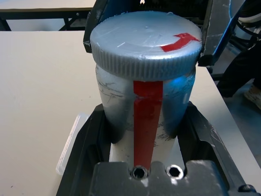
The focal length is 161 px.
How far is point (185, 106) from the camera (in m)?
0.09
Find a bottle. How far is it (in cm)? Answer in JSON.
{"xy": [149, 122], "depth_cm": 8.2}
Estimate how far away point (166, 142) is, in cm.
10.0
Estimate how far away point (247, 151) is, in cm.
23.1
